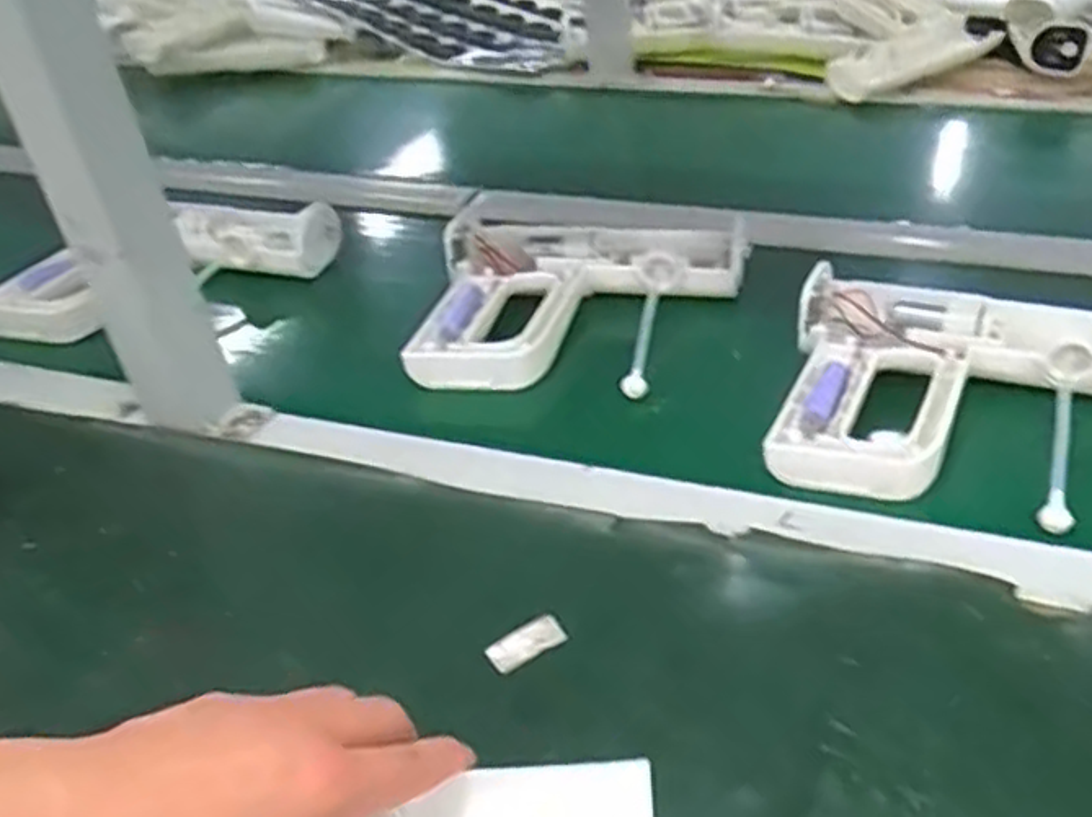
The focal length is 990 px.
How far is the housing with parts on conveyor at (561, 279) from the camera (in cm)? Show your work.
Endpoints: (445, 258), (743, 279)
True size ≈ 21.3 cm
Size in the image = √((743 − 445)² + (279 − 258)²) = 299 px
Distance = focal length × true size ÷ size in the image = 990 × 21.3 ÷ 299 = 70.5 cm
